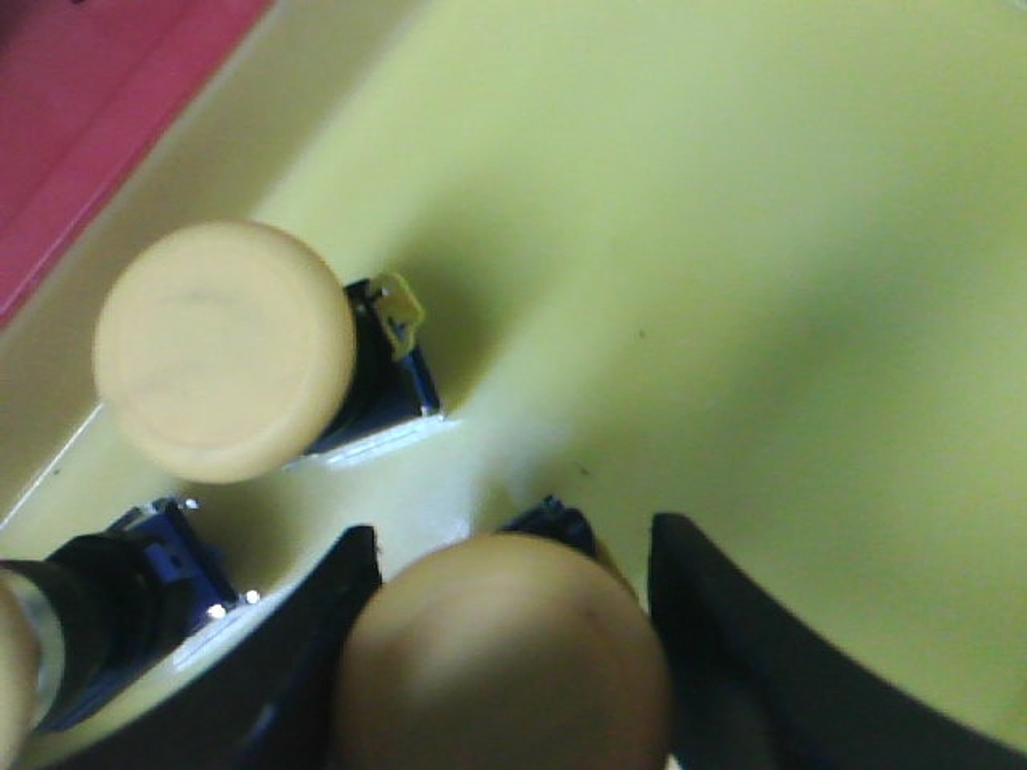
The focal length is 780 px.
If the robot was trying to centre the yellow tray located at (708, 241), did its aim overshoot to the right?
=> no
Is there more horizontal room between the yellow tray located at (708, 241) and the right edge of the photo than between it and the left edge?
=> no
